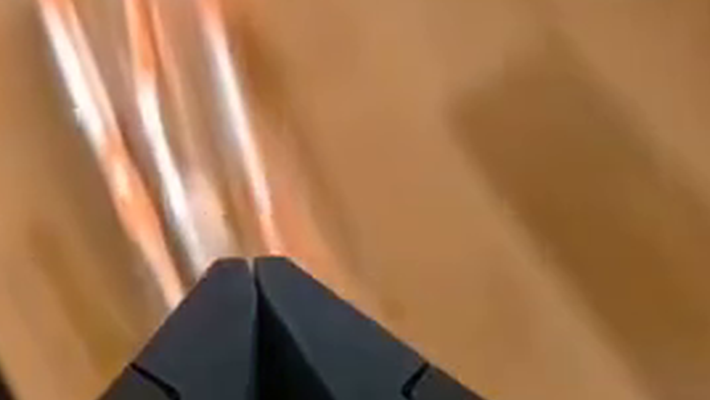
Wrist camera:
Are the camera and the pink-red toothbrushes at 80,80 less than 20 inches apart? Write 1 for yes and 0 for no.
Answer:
1
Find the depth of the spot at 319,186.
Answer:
10.7 inches.
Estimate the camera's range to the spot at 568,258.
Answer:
10.1 inches.
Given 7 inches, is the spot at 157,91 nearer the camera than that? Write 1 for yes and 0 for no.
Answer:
0
